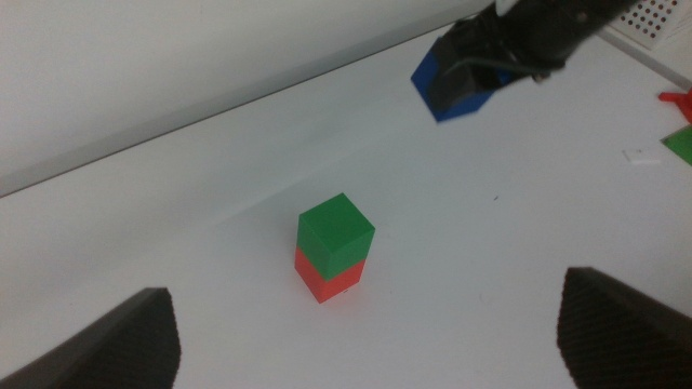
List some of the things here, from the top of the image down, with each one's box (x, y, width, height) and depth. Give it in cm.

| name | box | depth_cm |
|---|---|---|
| green object | [297, 193, 78, 88] | 42.4 |
| red plastic object | [295, 247, 70, 57] | 46.3 |

